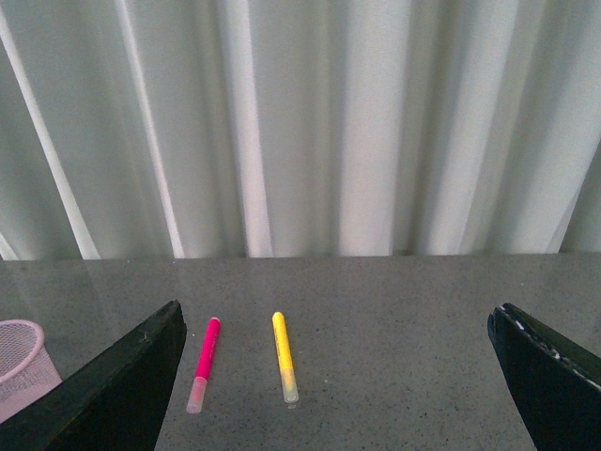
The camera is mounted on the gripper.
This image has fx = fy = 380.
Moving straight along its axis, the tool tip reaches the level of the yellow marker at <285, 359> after 23.3 centimeters.
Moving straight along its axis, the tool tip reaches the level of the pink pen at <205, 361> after 23.0 centimeters.
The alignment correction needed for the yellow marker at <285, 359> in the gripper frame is 2.8 centimeters to the left and 28.7 centimeters down.
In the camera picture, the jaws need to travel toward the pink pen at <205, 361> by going down.
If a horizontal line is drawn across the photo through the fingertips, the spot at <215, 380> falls below it.
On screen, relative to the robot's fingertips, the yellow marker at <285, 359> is lower.
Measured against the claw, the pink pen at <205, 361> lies left.
